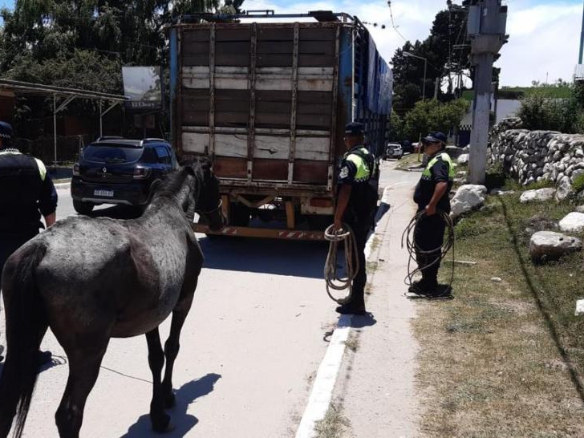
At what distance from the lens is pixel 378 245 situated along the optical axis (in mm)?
11924

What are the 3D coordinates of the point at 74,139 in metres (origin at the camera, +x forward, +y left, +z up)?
(32.08, 11.35, 4.16)

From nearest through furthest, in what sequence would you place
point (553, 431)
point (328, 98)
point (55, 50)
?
1. point (553, 431)
2. point (328, 98)
3. point (55, 50)

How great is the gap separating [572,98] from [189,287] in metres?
16.1

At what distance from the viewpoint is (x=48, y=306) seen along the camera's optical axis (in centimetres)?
329

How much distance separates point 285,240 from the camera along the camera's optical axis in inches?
469

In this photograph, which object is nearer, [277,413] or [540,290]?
[277,413]

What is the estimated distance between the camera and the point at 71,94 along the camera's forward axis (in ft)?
80.7

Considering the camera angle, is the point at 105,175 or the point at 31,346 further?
the point at 105,175

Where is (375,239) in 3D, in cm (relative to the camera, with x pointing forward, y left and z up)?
(1255, -165, -41)

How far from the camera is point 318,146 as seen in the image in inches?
375

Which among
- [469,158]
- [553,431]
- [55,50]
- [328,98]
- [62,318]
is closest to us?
[62,318]

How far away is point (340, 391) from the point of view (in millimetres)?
4950

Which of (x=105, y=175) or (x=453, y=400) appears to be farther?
(x=105, y=175)

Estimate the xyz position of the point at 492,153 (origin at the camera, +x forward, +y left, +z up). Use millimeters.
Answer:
(23257, -7369, 2402)

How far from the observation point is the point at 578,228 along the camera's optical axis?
9.74 meters

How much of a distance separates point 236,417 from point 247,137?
5955 mm

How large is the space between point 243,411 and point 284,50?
6280 millimetres

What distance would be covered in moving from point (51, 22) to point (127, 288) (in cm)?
3975

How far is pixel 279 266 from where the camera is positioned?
9.73 metres

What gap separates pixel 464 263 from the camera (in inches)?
373

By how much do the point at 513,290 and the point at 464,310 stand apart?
1.04 metres

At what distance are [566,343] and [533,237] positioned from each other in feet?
11.5
